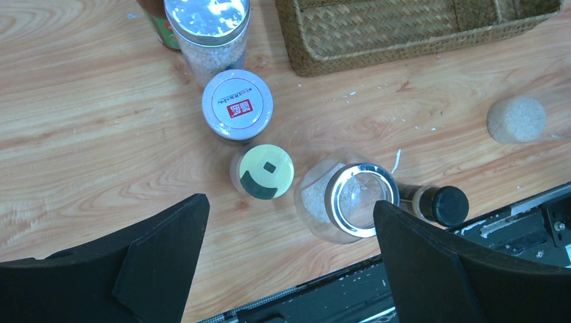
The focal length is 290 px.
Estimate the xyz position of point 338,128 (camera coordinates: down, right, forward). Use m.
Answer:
(-0.046, 0.060, 0.369)

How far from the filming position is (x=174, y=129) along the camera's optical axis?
1.084 feet

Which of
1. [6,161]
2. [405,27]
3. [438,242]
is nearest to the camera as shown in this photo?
[438,242]

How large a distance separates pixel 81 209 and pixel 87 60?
0.530ft

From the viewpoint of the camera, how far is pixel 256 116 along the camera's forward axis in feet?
0.831

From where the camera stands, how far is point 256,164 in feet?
0.794

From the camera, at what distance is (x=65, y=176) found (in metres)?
0.308

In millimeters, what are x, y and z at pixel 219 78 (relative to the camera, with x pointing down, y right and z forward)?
(-74, -61, 247)

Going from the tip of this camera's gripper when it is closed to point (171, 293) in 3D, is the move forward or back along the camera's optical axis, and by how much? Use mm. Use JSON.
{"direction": "back", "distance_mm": 43}

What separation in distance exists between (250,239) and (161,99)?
19.1 centimetres

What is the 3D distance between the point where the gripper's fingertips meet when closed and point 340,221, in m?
0.124

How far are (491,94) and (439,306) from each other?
1.447 feet

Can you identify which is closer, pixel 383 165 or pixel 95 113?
pixel 95 113

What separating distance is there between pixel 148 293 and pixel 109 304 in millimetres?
19

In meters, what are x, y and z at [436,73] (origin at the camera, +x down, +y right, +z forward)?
(-0.126, 0.201, 0.398)

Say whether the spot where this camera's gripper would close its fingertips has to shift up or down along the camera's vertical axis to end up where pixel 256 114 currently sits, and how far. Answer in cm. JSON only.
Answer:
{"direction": "up", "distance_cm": 6.2}

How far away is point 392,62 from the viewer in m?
0.385

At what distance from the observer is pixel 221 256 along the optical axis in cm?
34.0

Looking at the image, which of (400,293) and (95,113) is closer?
(400,293)

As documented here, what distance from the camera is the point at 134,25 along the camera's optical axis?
1.056 ft

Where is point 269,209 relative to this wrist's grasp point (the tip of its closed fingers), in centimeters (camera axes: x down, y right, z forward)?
(3.6, -2.5, 20.2)

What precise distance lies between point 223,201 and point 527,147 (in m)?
0.445

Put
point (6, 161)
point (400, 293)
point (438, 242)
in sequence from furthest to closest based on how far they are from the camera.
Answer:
1. point (6, 161)
2. point (400, 293)
3. point (438, 242)

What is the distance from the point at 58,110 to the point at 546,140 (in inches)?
25.47

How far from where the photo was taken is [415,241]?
0.313 feet

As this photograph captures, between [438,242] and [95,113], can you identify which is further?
[95,113]

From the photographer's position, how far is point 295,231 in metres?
0.358
